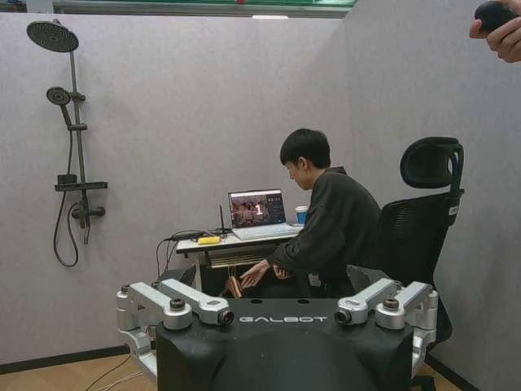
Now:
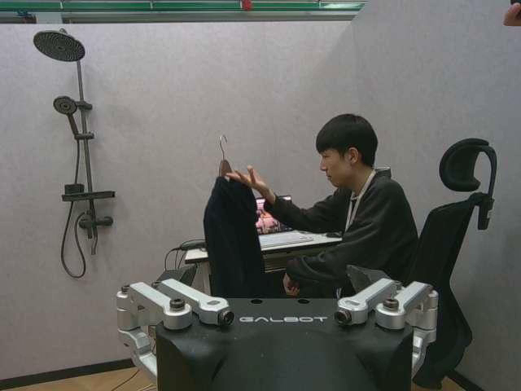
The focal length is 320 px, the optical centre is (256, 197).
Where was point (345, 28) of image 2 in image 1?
[337, 25]
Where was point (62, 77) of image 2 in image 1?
[55, 68]
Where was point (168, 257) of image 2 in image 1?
[160, 247]
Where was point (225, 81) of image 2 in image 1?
[218, 75]
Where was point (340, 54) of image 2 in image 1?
[331, 51]
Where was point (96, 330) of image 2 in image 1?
[88, 318]
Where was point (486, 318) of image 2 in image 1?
[461, 307]
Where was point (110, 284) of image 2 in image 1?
[102, 273]
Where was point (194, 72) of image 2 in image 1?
[188, 65]
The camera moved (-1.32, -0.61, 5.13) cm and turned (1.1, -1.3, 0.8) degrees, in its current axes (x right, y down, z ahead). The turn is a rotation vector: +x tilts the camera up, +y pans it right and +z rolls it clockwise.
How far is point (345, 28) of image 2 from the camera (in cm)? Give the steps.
Match in image 1: (337, 25)
Lens distortion: small
With the camera's turn undone = (337, 25) rotated by (-1.1, 1.3, -0.8) degrees = (342, 31)
Disparity in x = 342 - 345 = -3 px, too small to triangulate
Depth ~ 224.3 cm
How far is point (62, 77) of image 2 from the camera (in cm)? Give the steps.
Match in image 1: (55, 68)
Lens distortion: small
With the camera's turn undone = (55, 68) rotated by (-1.1, 1.3, -0.8) degrees = (65, 80)
Disparity in x = 65 - 62 = 3 px, too small to triangulate
Depth ~ 196.9 cm
